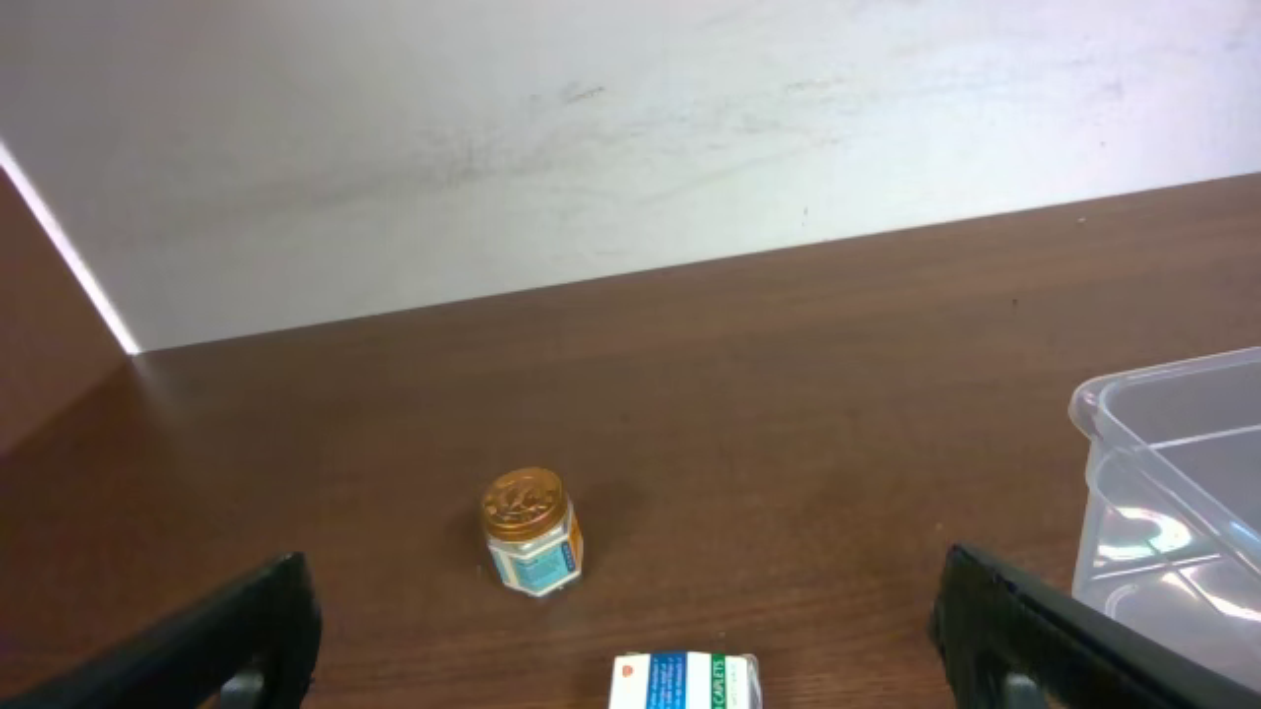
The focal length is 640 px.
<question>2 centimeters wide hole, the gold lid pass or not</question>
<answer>no</answer>
